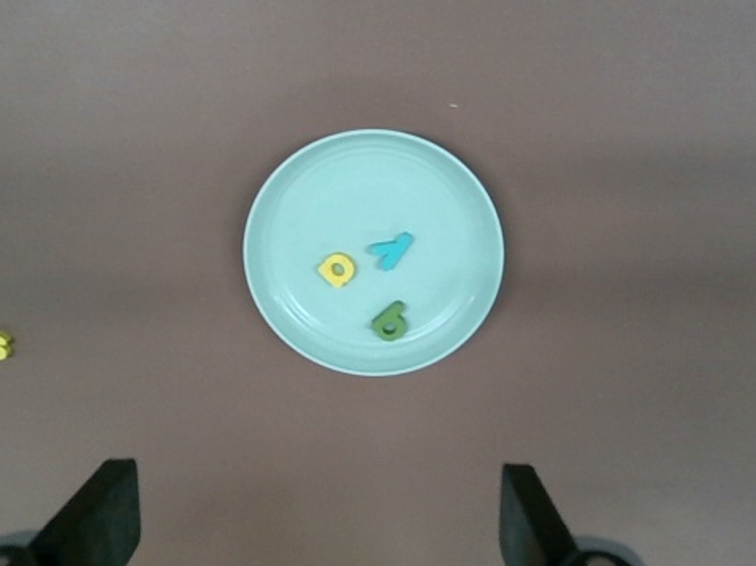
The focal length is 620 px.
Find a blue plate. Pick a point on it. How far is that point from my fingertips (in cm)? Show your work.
Where the fingertips would meet: at (325, 477), depth ≈ 16.4 cm
Blue plate: at (370, 225), depth ≈ 48.4 cm
Ahead = object depth - fingertip depth = 48.4 - 16.4 = 32.0 cm
Right of the fingertips ≈ 1.4 cm
Down from the fingertips ≈ -8.1 cm
Total distance = √(ahead² + right² + down²) = √(32.0² + 1.4² + (-8.1)²) = 33.0 cm
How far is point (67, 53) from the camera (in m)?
0.46
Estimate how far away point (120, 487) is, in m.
0.14
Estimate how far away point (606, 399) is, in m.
0.52
